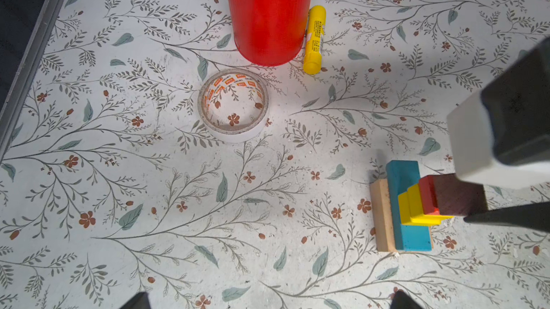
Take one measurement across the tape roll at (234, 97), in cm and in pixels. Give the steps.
Real size ≈ 9.5 cm
Edge pixels: (226, 142), (238, 69)
Size in pixels = √((238 - 226)² + (142 - 69)²) = 74 px
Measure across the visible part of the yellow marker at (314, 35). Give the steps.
Real size ≈ 10.1 cm
Edge pixels: (311, 74), (318, 5)
Size in pixels = √((318 - 311)² + (74 - 5)²) = 69 px
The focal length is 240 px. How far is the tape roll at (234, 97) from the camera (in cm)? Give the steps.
Distance from the camera = focal length · real size / size in pixels = 240 · 9.5 / 74 = 30.8 cm
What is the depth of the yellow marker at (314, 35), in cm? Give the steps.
Distance from the camera = focal length · real size / size in pixels = 240 · 10.1 / 69 = 35.1 cm
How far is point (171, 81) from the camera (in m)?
0.344
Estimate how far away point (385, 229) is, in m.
0.262
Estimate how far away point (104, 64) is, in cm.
35.1
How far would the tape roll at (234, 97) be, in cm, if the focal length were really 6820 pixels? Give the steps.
Distance from the camera = focal length · real size / size in pixels = 6820 · 9.5 / 74 = 875.5 cm
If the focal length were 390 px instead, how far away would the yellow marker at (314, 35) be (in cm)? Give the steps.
Distance from the camera = focal length · real size / size in pixels = 390 · 10.1 / 69 = 57.1 cm
